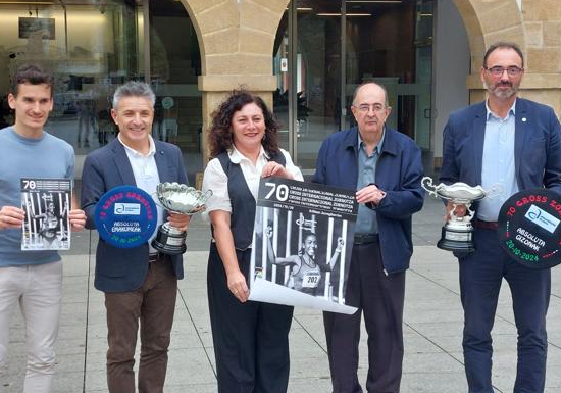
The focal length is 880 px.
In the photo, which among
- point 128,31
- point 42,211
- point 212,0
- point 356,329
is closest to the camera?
point 42,211

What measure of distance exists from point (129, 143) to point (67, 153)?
30 centimetres

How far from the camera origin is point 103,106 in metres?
16.3

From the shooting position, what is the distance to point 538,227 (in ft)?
14.3

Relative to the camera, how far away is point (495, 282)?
463 centimetres

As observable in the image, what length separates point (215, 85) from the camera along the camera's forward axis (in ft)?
37.6

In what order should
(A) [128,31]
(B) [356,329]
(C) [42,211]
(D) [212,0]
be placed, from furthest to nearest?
1. (A) [128,31]
2. (D) [212,0]
3. (B) [356,329]
4. (C) [42,211]

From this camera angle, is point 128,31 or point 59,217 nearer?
point 59,217

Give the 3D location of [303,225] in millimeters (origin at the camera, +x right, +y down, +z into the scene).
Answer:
(113, 141, 4314)

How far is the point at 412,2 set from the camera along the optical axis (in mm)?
16792

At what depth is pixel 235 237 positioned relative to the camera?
4.40 m

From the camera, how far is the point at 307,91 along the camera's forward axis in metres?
16.9

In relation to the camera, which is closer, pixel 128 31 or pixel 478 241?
pixel 478 241

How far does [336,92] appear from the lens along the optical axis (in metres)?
17.0

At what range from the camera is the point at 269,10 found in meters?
11.6

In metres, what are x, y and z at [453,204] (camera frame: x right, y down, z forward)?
(0.88, 0.04, 4.46)

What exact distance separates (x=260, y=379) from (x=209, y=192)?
1064mm

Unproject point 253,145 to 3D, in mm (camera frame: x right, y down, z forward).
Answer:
(-135, -255, 4391)

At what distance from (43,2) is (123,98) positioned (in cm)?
1222

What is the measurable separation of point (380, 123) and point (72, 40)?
485 inches

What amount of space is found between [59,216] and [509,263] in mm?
2289

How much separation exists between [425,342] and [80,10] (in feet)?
37.4
